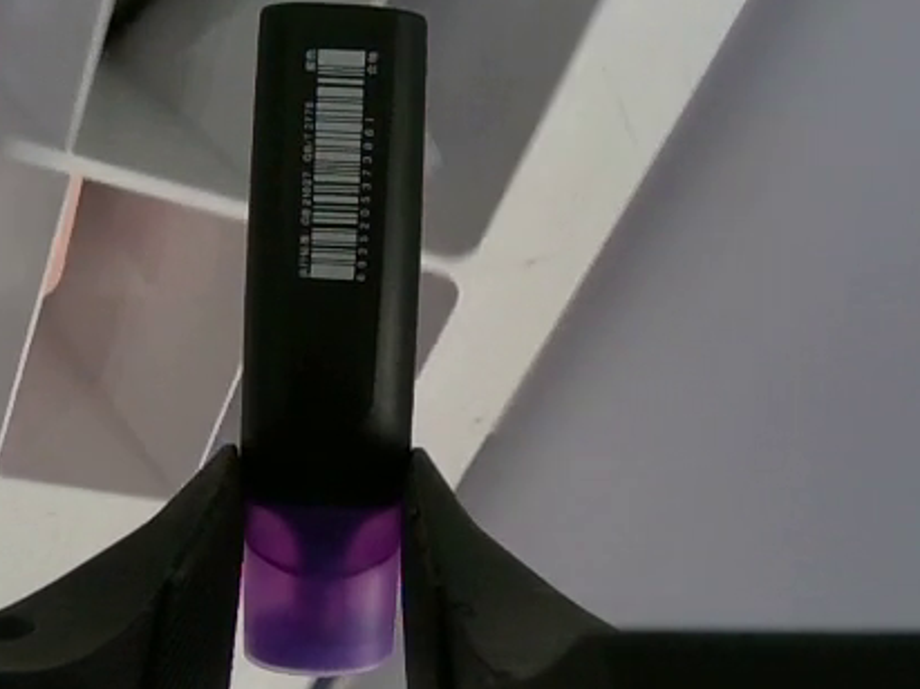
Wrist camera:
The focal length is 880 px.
End to end, the purple marker at 339,144 spans about 10.3 cm.
The span of the purple marker at 339,144 from edge to edge is 2.6 cm.
Measured from the camera, the purple marker at 339,144 is 12.3 cm away.
